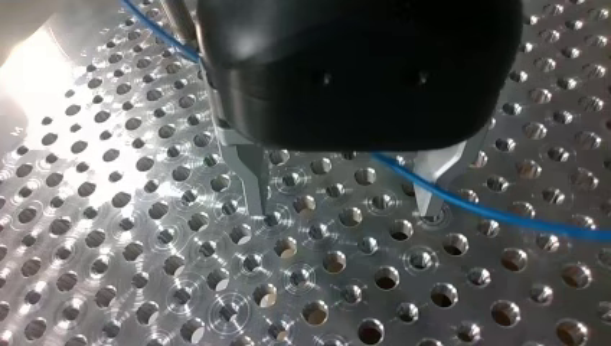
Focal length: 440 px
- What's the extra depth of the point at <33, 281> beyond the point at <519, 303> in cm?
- 3.3 cm
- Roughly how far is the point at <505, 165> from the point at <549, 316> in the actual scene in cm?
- 6.1 cm
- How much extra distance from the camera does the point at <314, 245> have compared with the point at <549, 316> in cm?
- 2.6 cm
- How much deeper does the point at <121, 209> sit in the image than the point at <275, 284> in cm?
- 3.0 cm
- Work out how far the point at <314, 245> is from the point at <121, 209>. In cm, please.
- 8.9 cm
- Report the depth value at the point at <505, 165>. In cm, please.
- 17.7 cm
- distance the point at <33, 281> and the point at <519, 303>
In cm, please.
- 18.8 cm
